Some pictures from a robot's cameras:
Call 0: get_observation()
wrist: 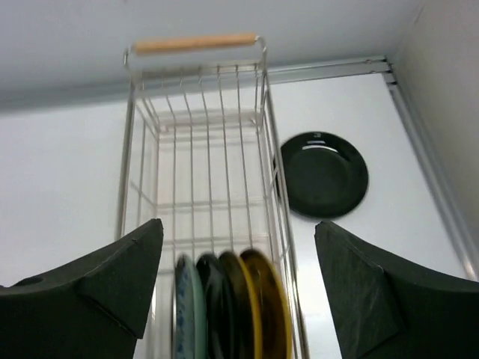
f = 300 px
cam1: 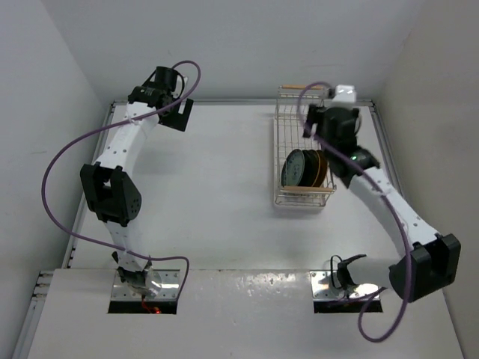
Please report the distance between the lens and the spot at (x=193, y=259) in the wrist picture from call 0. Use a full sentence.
The scene depth at the spot at (x=193, y=259) in the wrist picture from call 0 is 0.42 metres.

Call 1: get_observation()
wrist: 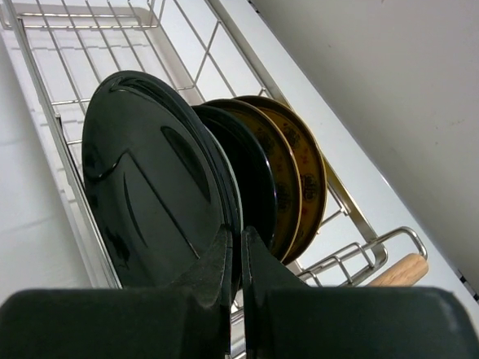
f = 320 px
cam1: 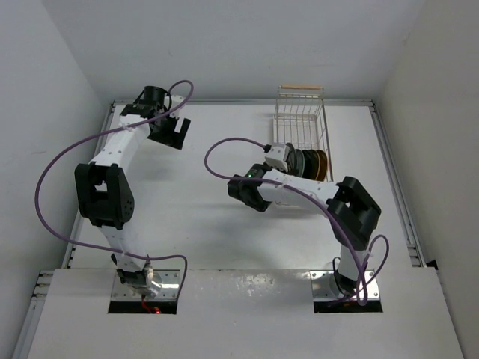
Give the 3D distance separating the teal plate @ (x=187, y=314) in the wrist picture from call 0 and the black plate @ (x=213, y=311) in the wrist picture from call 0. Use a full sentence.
Measured in 3D, the distance from the teal plate @ (x=187, y=314) in the wrist picture from call 0 to the black plate @ (x=213, y=311) in the wrist picture from call 0 is 0.02 metres.

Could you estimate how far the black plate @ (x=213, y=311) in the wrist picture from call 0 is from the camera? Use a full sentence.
Measured from the camera, the black plate @ (x=213, y=311) in the wrist picture from call 0 is 0.26 metres away.

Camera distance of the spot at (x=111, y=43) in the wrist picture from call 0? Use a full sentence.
The distance between the lens and the spot at (x=111, y=43) in the wrist picture from call 0 is 0.50 metres.

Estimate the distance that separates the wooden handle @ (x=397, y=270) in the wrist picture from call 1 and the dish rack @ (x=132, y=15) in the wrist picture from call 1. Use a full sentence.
The estimated distance from the dish rack @ (x=132, y=15) in the wrist picture from call 1 to the wooden handle @ (x=397, y=270) in the wrist picture from call 1 is 0.47 metres.

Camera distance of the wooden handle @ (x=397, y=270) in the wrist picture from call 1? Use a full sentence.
The distance between the lens and the wooden handle @ (x=397, y=270) in the wrist picture from call 1 is 0.18 metres.

